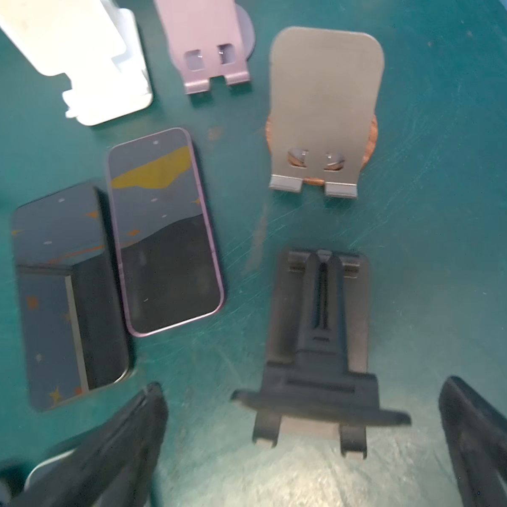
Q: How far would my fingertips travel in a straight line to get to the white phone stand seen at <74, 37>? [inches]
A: It's 10.6 in.
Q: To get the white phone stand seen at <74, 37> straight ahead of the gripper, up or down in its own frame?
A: Shift up.
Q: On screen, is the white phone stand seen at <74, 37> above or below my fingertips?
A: The white phone stand seen at <74, 37> appears above the fingertips in the image.
